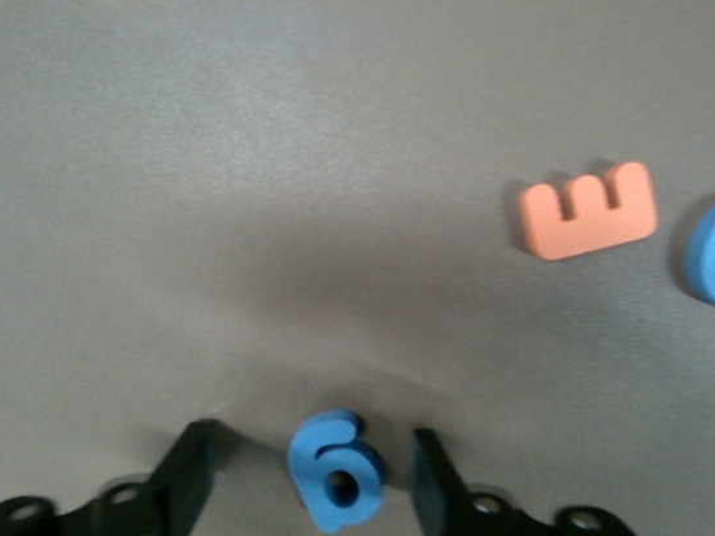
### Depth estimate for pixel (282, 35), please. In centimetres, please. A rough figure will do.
14 cm.

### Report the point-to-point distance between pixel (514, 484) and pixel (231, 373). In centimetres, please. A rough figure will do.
9 cm.

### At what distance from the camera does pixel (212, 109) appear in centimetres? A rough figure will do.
14 cm.

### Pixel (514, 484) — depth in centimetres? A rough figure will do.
15 cm.

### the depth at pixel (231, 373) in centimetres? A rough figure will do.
15 cm.

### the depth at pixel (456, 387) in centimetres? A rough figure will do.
15 cm.

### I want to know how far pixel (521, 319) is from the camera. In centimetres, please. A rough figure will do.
15 cm.

